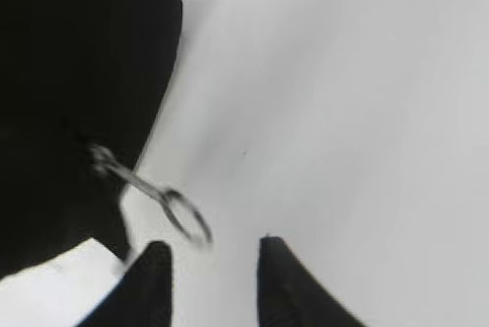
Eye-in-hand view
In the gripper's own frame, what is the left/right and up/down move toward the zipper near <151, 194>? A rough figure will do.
The sideways and vertical offset from the gripper's axis to the zipper near <151, 194> is 0.04 metres left and 0.06 metres down.

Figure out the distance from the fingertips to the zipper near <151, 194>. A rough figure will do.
Measured from the fingertips, the zipper near <151, 194> is 0.19 metres away.

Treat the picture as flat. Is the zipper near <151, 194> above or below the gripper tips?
The zipper near <151, 194> appears above the gripper tips in the picture.

